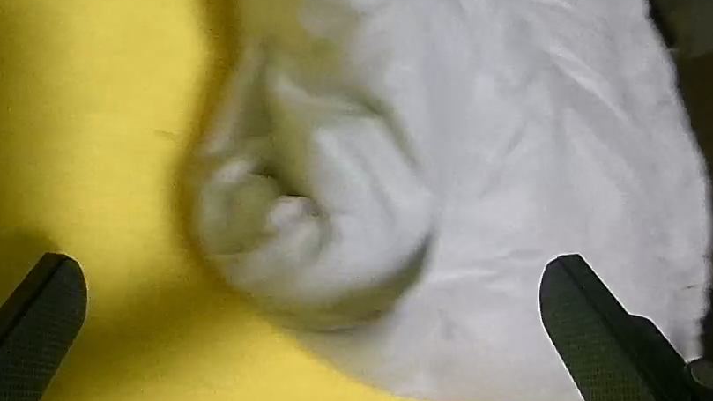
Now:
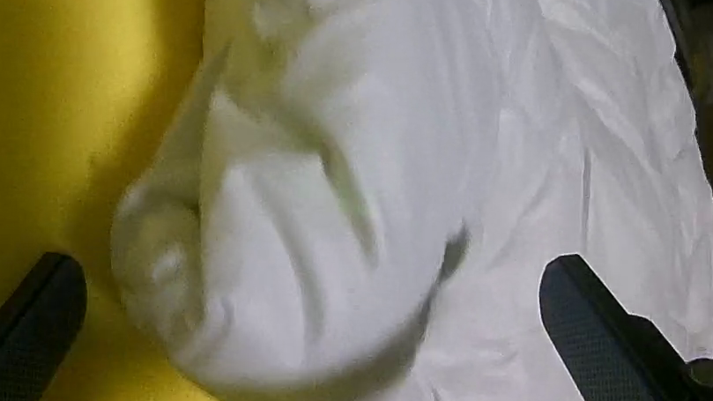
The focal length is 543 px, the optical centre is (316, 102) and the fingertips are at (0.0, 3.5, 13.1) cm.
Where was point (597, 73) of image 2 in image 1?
[564, 37]
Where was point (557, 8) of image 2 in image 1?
out of view
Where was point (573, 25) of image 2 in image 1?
out of view
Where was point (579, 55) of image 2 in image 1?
[547, 23]
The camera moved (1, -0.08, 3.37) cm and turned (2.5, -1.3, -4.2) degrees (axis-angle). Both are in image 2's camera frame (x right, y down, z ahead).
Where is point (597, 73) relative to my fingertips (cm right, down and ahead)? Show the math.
Match in image 1: (564, 37)
Lens distortion: too large to triangulate
Estimated depth ≈ 24.5 cm
Right of the camera ≈ 14.1 cm
Down from the camera ≈ -1.4 cm
From the fingertips = (right, down, depth) − fingertips = (14.1, -1.4, 24.5) − (0.0, 3.5, 13.1) = (14.1, -4.9, 11.4) cm
Between the fingers? no
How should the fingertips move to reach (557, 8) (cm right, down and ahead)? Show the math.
Match in image 1: out of view, so can't triangulate
Estimated depth ≈ 23.6 cm
Right of the camera ≈ 11.4 cm
Down from the camera ≈ -4.4 cm
From the fingertips = (right, down, depth) − fingertips = (11.4, -4.4, 23.6) − (0.0, 3.5, 13.1) = (11.4, -7.9, 10.5) cm
Between the fingers? no
